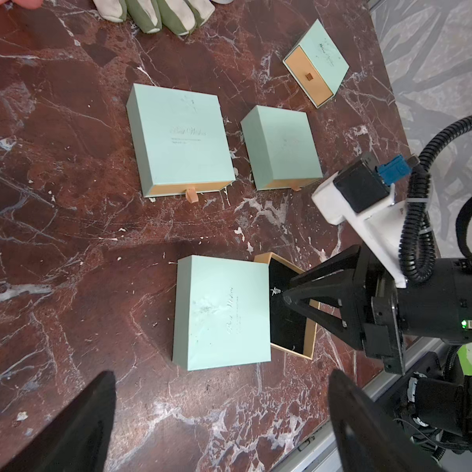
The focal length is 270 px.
Input: camera to the mint-green jewelry box near (220,311) distance pls
1) 0.119 m
2) 0.247 m
3) 0.510 m
4) 1.053 m
Output: 2) 0.247 m
